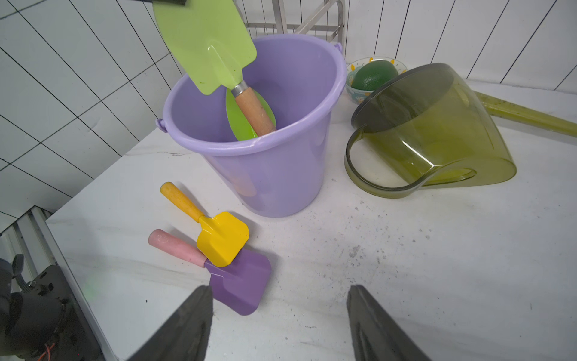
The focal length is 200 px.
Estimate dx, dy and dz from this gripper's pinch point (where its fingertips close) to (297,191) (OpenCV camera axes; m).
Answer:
(0.023, -0.038, 0.175)

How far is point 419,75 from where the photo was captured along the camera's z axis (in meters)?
0.29

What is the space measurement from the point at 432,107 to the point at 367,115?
0.08m

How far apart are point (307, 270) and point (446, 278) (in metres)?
0.17

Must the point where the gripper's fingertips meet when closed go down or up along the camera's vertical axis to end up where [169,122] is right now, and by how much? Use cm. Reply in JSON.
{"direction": "up", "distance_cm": 10.8}

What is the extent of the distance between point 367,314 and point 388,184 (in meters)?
0.29

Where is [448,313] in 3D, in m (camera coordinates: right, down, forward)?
(0.188, 0.138, 0.224)

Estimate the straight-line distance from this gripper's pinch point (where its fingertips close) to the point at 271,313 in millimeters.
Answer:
194

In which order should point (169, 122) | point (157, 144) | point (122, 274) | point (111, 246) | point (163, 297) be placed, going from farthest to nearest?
point (157, 144)
point (111, 246)
point (122, 274)
point (163, 297)
point (169, 122)

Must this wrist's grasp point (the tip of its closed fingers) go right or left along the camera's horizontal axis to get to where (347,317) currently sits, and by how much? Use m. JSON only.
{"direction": "right", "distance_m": 0.080}

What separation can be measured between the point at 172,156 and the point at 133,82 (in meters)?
0.24

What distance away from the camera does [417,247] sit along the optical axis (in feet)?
0.87

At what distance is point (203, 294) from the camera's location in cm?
8.7

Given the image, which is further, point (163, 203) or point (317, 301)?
point (163, 203)

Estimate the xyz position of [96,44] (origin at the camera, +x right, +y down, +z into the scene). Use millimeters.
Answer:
(-411, -285, 450)

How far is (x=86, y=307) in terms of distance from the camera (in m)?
0.31

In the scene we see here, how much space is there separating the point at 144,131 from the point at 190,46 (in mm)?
516

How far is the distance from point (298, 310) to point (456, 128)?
0.964ft

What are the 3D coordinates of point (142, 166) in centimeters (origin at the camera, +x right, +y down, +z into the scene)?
(-31.8, -3.1, 46.9)

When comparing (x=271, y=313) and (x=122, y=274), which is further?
(x=122, y=274)

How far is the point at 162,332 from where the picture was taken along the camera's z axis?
0.07 metres

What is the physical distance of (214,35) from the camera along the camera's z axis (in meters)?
0.19

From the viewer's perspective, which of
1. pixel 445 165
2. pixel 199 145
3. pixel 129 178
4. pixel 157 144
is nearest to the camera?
pixel 199 145

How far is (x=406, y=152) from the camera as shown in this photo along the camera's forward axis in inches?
10.97

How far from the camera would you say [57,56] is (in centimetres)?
40.9

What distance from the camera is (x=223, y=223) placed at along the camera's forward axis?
1.096ft

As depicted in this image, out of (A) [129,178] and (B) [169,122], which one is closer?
(B) [169,122]
